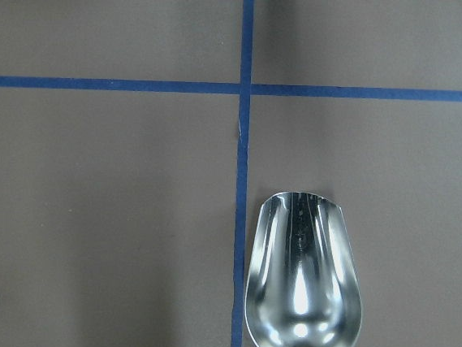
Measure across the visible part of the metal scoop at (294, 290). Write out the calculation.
Physical size ≈ 10.1 cm
Edges: (245, 290), (359, 290)
Size in pixels = 359 - 245 = 114 px
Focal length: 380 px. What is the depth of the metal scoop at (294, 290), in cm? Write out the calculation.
Depth = focal length × physical size / size in pixels = 380 × 10.1 / 114 = 33.7 cm
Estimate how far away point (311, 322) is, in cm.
33.3
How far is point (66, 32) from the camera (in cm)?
34.8
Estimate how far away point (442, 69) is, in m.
0.350
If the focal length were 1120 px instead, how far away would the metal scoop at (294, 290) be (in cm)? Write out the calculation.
Depth = focal length × physical size / size in pixels = 1120 × 10.1 / 114 = 99.2 cm
